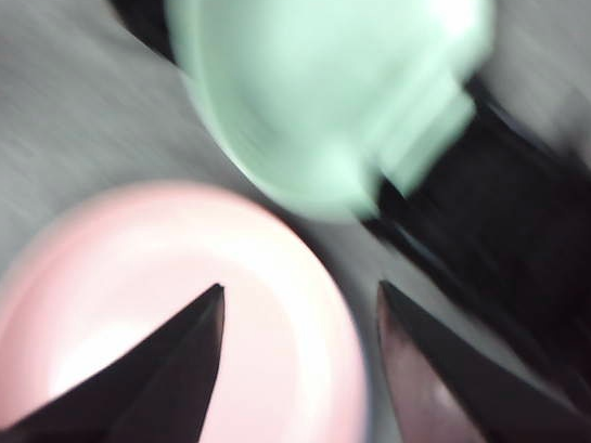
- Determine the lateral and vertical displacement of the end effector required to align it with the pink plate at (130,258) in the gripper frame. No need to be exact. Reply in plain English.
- The gripper should go 11 centimetres to the left and 9 centimetres down.
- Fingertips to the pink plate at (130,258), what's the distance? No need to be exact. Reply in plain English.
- Around 22 centimetres to the pink plate.
